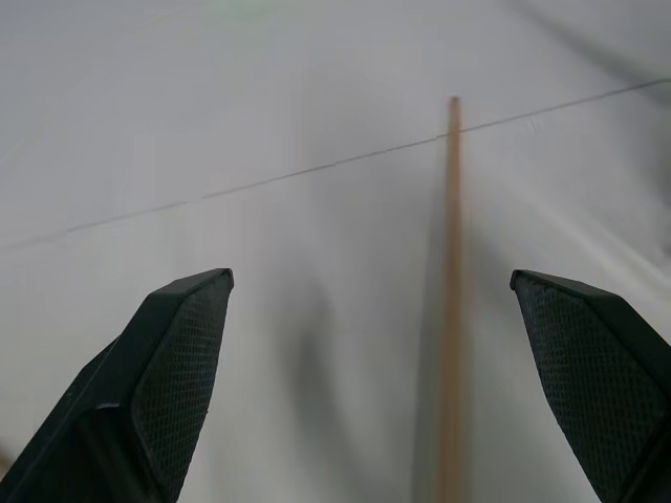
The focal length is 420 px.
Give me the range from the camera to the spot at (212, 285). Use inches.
The estimated depth of the spot at (212, 285) from the camera is 3.5 in.
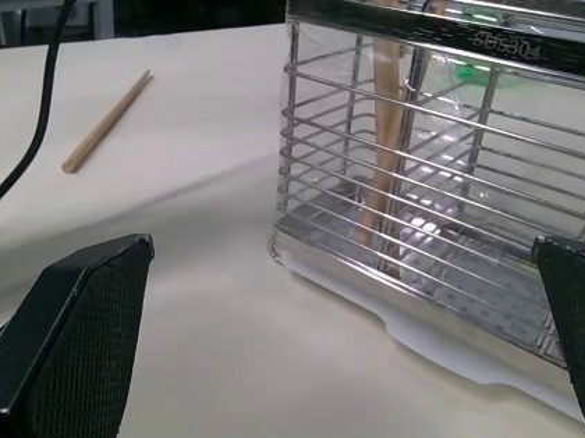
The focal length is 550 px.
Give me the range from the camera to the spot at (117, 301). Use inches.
The estimated depth of the spot at (117, 301) from the camera is 3.2 in.
